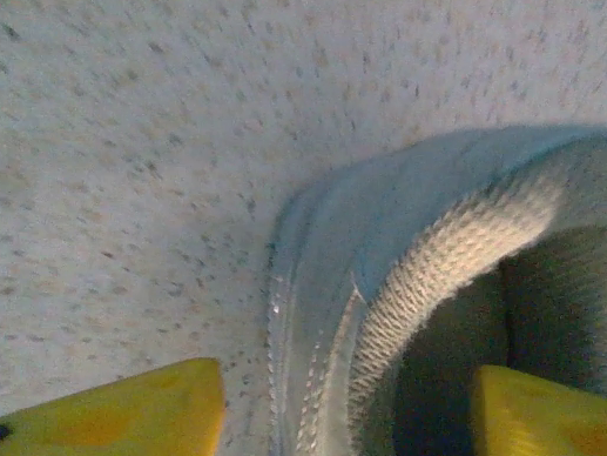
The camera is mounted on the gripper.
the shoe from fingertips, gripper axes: 2 centimeters right, 3 centimeters up, 0 centimeters back
